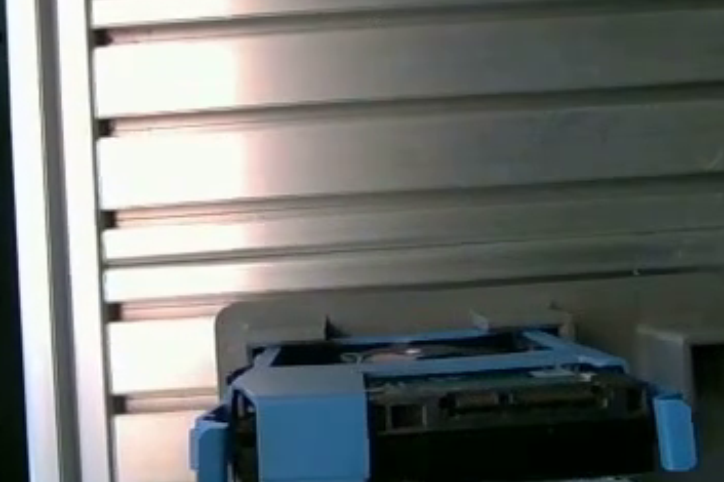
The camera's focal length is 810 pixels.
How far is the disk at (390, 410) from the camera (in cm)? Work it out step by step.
Actual size ≈ 11.4 cm
Endpoints: (200, 415), (691, 404)
Apparent size = √((691 − 200)² + (415 − 404)²) = 491 px
Distance = focal length × actual size / apparent size = 810 × 11.4 / 491 = 18.8 cm
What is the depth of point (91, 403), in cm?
34.5
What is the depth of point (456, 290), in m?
0.34
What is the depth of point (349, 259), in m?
0.35
